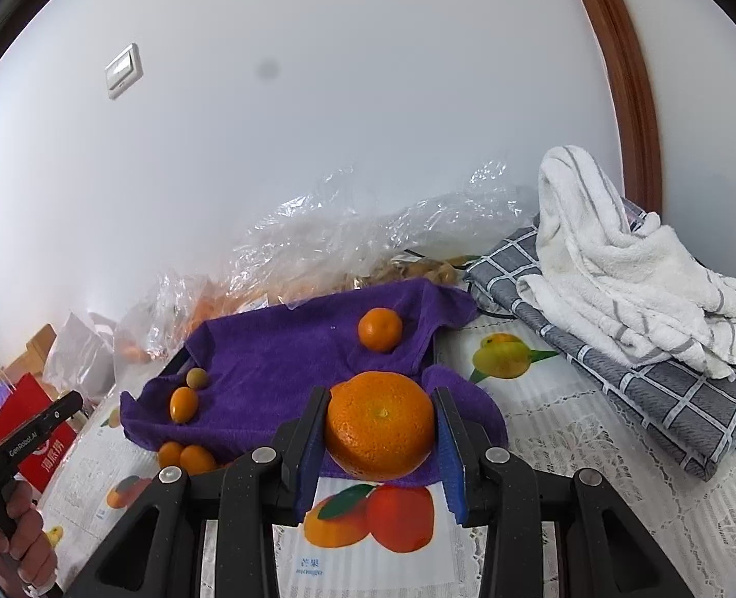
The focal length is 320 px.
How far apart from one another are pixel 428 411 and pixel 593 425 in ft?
0.488

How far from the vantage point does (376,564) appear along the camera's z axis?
0.428 feet

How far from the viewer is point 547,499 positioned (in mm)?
59

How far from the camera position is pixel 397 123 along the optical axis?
39.2 cm

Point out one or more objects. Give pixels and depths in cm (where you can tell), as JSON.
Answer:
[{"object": "grey checked cloth", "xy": [684, 385]}, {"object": "white striped towel", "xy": [627, 268], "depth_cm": 17.6}]

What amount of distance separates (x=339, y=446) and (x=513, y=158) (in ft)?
1.487

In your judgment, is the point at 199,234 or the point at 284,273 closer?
the point at 284,273

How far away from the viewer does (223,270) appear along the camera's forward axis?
0.488m

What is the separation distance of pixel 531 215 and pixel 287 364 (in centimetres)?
34.7

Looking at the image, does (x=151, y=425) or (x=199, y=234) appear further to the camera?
(x=199, y=234)

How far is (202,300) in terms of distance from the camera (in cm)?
44.7

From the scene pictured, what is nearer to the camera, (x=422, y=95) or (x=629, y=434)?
(x=629, y=434)

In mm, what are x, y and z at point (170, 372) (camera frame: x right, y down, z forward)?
(-255, 91, 344)

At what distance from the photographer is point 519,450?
169 millimetres

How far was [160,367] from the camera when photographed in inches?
16.38

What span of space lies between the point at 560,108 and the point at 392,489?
20.62 inches

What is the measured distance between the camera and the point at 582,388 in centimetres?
19.2

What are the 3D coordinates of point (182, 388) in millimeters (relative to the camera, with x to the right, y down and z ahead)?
(-200, 93, 290)
